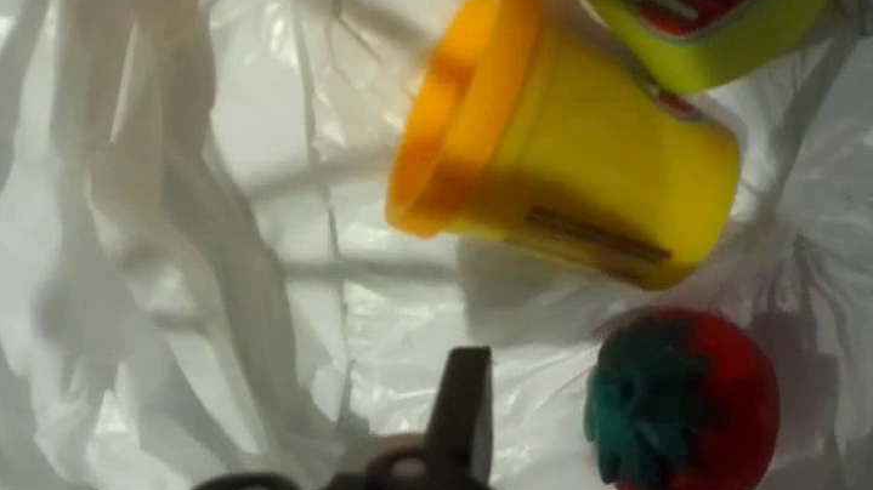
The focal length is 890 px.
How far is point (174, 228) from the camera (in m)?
0.184
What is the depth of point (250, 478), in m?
0.108
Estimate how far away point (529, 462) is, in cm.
23.4
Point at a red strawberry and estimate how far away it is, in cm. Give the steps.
Location: (684, 382)
Opposite edges: (585, 413), (778, 413)
Size in pixels = 778 - 585 = 193 px
Physical size ≈ 4.2 cm
Distance = focal length × physical size / size in pixels = 890 × 4.2 / 193 = 19.4 cm
